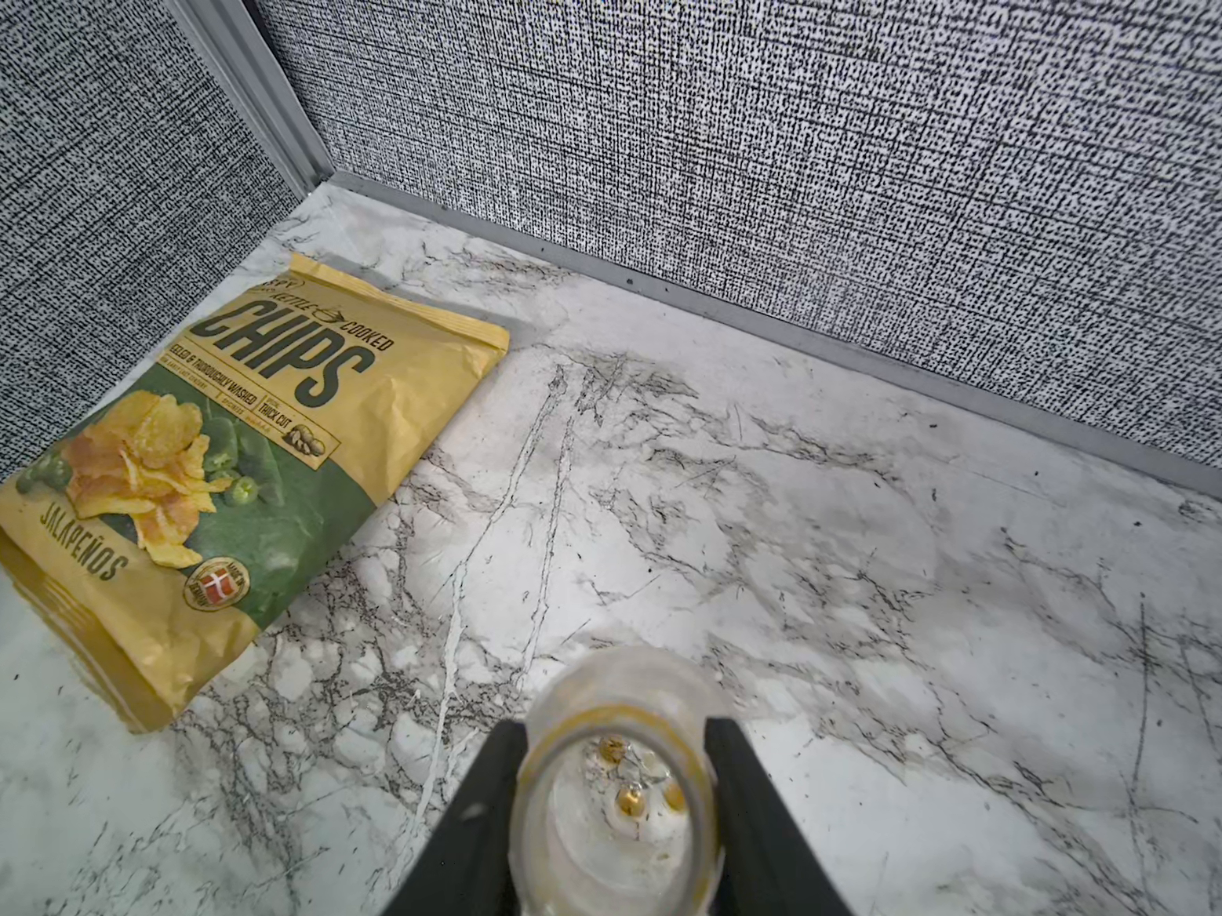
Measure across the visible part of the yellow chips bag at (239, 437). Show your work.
Actual size ≈ 15.6 cm
Opposite edges: (165, 351), (335, 550)
Apparent size = sqrt((335 - 165)^2 + (550 - 351)^2) = 262 px
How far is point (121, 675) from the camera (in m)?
0.251
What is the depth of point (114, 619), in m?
0.262
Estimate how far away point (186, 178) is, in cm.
48.7
